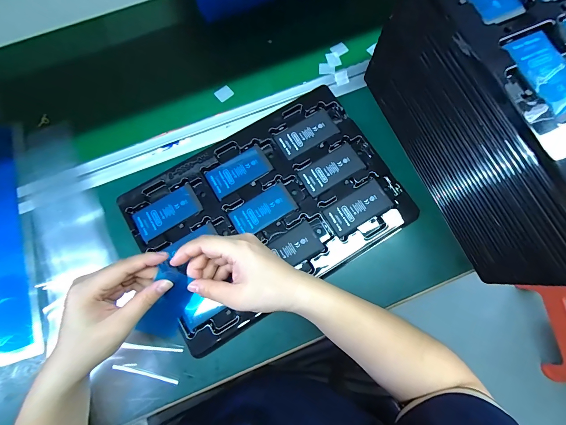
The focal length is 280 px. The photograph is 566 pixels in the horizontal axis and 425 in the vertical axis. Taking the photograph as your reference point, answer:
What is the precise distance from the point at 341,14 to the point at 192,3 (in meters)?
0.268

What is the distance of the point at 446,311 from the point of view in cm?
101.6

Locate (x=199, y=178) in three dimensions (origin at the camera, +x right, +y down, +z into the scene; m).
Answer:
(-0.112, -0.046, 0.374)

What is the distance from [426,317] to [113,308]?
1.080 meters

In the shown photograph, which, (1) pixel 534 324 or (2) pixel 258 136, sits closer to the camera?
(2) pixel 258 136

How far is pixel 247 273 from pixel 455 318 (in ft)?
3.376

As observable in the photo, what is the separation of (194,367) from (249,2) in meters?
0.550

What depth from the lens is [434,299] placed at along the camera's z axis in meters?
1.040

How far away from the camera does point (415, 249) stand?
14.50 inches

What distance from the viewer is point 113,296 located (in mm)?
296

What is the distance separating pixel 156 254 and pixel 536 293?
123.3cm

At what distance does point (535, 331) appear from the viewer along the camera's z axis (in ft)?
3.080

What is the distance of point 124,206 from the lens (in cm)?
36.7

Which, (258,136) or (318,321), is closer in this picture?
(318,321)

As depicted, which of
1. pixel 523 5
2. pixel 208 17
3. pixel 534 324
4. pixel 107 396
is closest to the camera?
pixel 523 5

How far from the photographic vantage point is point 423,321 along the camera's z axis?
103.9 centimetres

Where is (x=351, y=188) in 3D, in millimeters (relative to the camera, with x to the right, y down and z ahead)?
(92, -33, 376)

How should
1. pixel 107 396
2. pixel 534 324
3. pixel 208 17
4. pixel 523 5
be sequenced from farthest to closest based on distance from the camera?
1. pixel 534 324
2. pixel 208 17
3. pixel 107 396
4. pixel 523 5

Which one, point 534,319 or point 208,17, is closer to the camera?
point 208,17

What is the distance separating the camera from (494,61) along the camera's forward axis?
245 millimetres

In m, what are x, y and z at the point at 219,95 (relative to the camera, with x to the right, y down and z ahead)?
(-0.096, -0.178, 0.421)

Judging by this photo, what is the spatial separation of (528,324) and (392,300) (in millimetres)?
953

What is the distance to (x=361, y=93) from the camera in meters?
0.417
